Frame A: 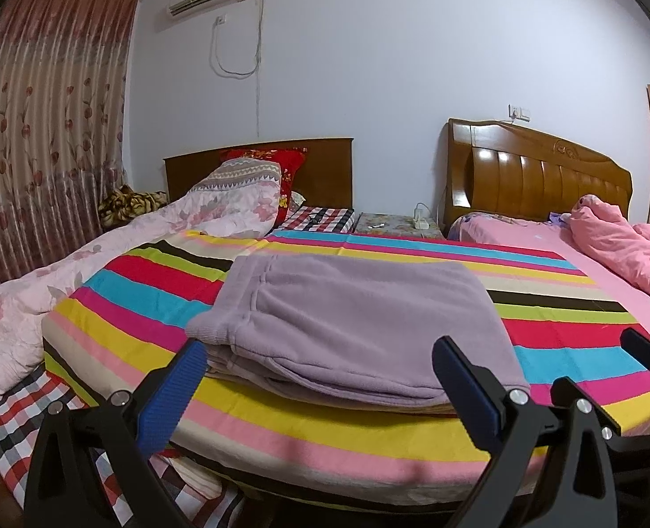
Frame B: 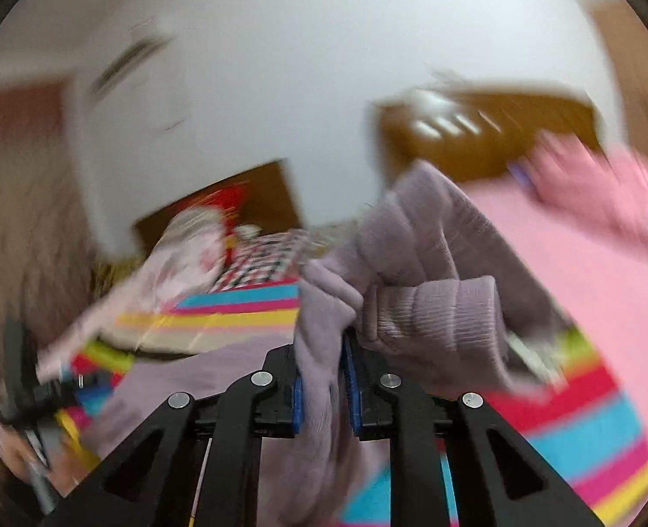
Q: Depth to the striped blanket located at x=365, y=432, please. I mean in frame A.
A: about 19 centimetres
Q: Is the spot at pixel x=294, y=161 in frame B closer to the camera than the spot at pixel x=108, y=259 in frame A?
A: no
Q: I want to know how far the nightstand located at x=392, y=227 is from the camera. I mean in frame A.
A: about 149 centimetres
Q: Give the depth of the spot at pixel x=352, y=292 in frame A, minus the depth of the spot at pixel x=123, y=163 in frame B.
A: -139 centimetres
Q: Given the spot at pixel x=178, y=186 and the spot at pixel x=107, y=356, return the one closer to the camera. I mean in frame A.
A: the spot at pixel x=107, y=356
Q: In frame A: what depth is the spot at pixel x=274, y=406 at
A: about 22 centimetres
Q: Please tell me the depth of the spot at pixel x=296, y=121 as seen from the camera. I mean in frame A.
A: about 164 centimetres
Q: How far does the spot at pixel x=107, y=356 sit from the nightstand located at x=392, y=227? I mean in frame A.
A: about 144 centimetres
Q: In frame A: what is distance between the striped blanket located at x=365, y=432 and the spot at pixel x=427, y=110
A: about 179 centimetres
